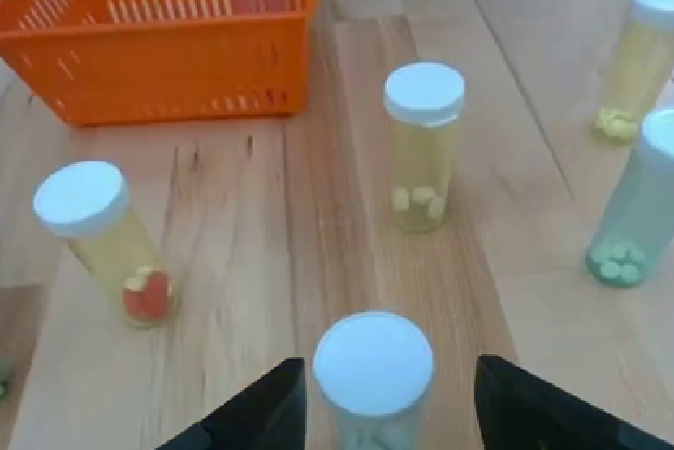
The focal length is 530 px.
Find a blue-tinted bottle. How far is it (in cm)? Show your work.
Location: (374, 395)
Edges: (335, 412), (433, 377)
Span in the image = sqrt((433 - 335)^2 + (412 - 377)^2) = 104 px
Real span ≈ 2.2 cm
Depth = focal length * real span / span in the image = 530 * 2.2 / 104 = 11.2 cm
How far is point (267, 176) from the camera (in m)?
0.24
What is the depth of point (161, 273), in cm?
19.3
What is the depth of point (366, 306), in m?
0.20
